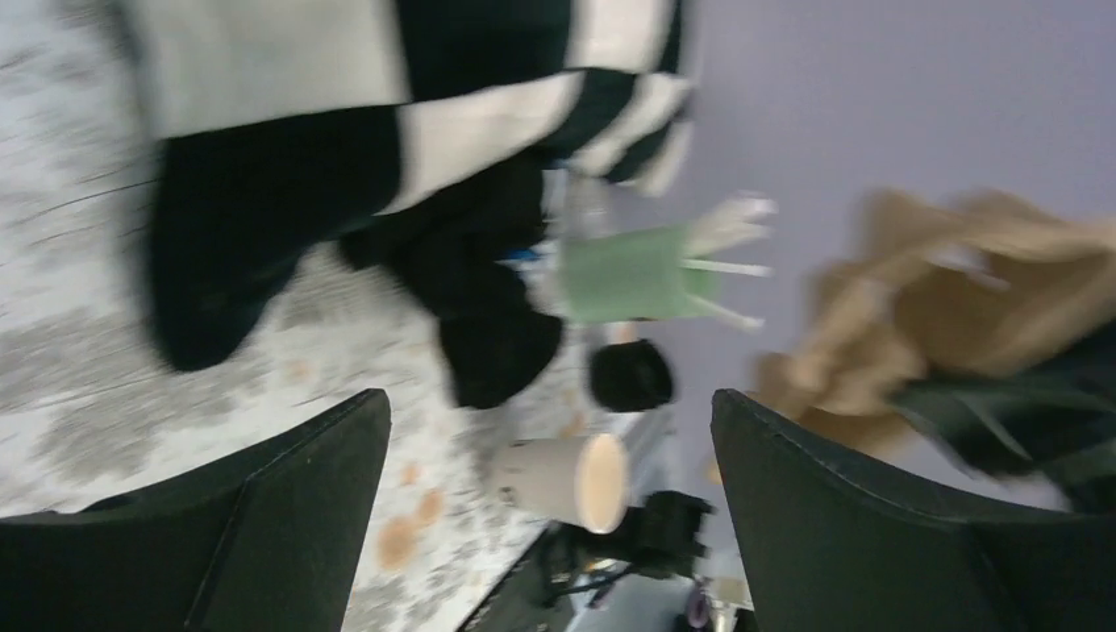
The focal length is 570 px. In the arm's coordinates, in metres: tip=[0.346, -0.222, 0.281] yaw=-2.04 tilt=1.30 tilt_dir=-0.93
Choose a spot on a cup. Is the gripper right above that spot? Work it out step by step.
Cup: at (559, 477)
Where the gripper would land: (110, 401)
Offset right in the picture ≈ 0.304 m
Offset up in the picture ≈ -0.058 m
Picture right, in the arm's axes = (cos(yaw), sin(yaw)) = (cos(-2.04), sin(-2.04)) = (-0.452, -0.892)
Picture up, in the arm's axes = (-sin(yaw), cos(yaw)) = (0.892, -0.452)
Move = offset right × picture right + offset up × picture up = 0.304 × (-0.452, -0.892) + (-0.058) × (0.892, -0.452) = (-0.189, -0.245) m
Target = tip + move = (0.346, -0.222) + (-0.189, -0.245) = (0.157, -0.467) m
Distance to move = √((-0.189)² + (-0.245)²) = 0.309 m
Lined up (within 0.02 m)? 0.309 ≥ 0.02, so no
